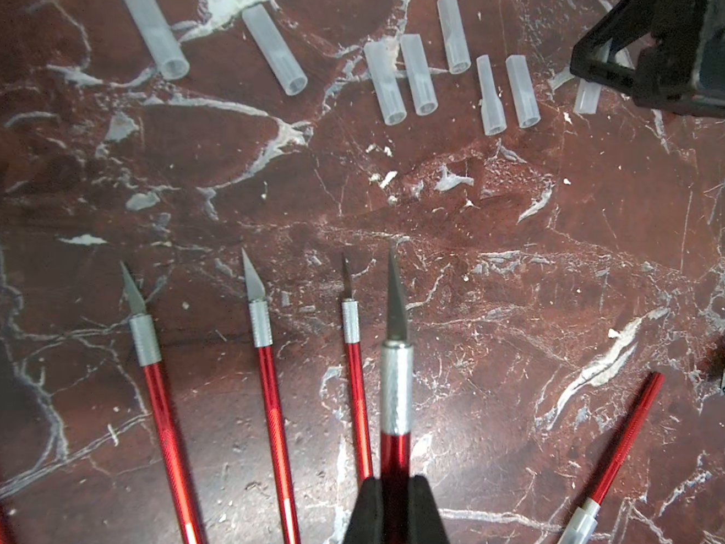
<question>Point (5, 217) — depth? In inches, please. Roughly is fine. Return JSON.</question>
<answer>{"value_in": 6}</answer>
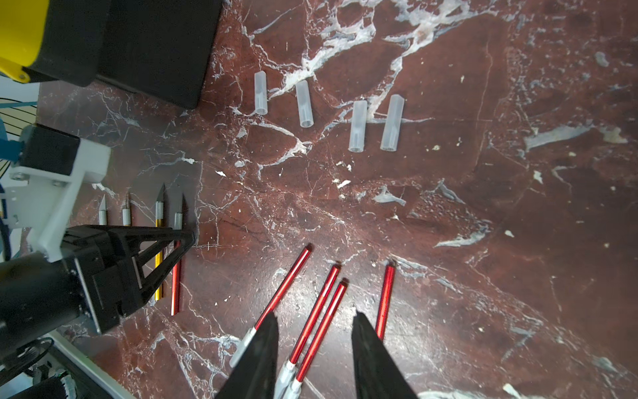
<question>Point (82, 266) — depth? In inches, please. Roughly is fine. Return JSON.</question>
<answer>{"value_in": 6}</answer>
